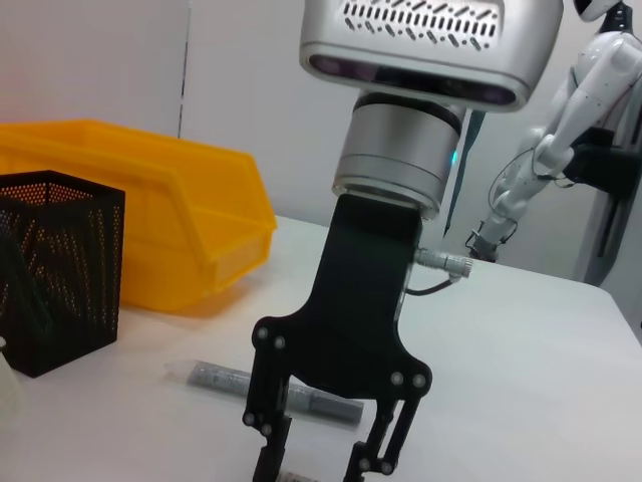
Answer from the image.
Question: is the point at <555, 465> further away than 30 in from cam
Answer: no

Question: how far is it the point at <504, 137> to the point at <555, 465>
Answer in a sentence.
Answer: The point at <504, 137> and the point at <555, 465> are 85.6 in apart.

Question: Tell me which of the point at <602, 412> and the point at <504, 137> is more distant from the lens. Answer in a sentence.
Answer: Checking the point at <602, 412> against the point at <504, 137>, the farther from the camera turns out to be the point at <504, 137>.

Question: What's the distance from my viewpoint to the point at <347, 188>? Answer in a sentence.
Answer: Looking through the camera, the point at <347, 188> is about 10.5 in away.

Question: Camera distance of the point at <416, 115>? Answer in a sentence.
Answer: Looking through the camera, the point at <416, 115> is about 9.9 in away.

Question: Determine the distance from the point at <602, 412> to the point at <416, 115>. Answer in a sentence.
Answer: The direct distance between the point at <602, 412> and the point at <416, 115> works out to 12.3 in.

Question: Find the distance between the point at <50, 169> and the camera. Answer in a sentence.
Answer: Along the camera's viewing axis, the point at <50, 169> is 18.9 in out.

